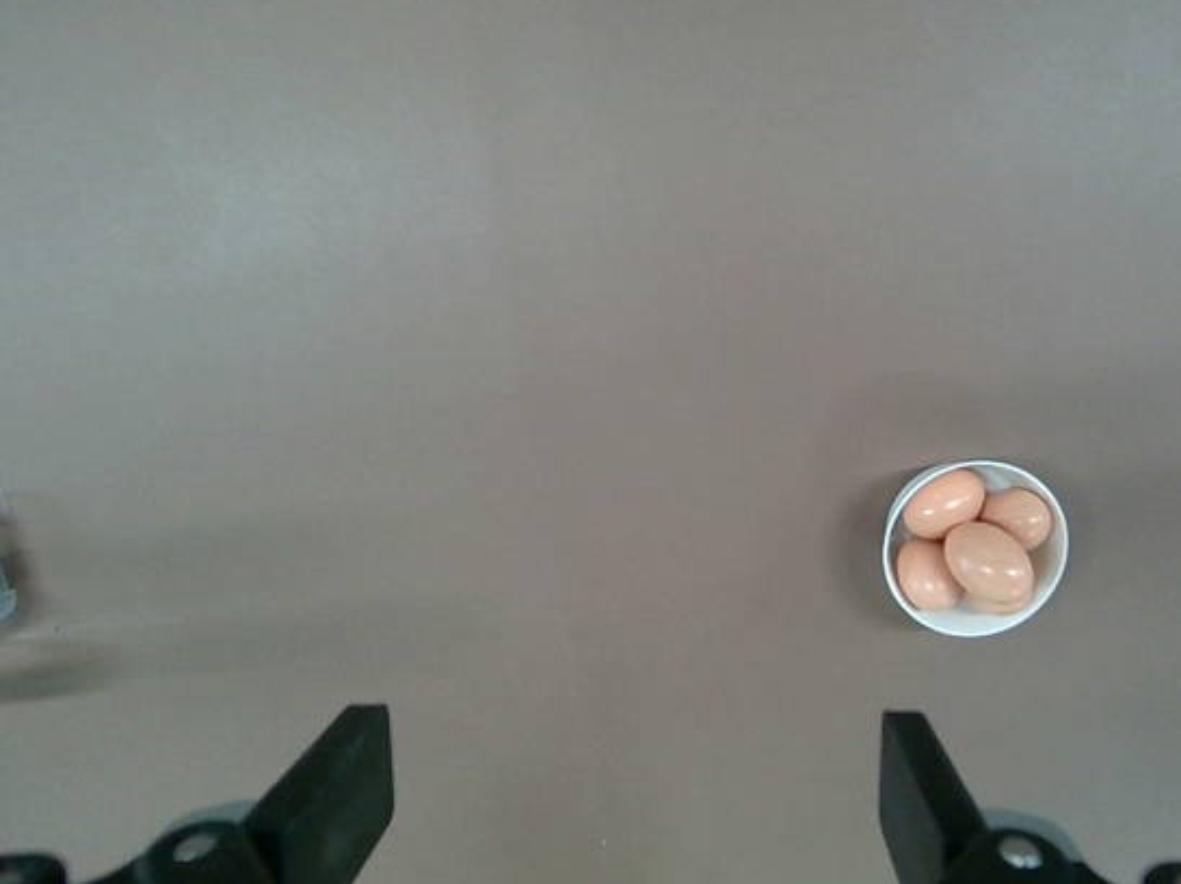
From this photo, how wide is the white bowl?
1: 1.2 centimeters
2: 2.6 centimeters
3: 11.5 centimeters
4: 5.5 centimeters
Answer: 3
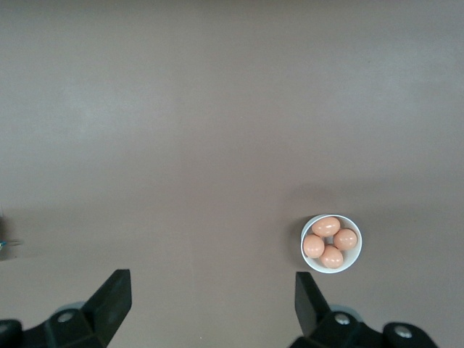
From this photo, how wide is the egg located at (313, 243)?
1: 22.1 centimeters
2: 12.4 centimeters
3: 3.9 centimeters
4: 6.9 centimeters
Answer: 3
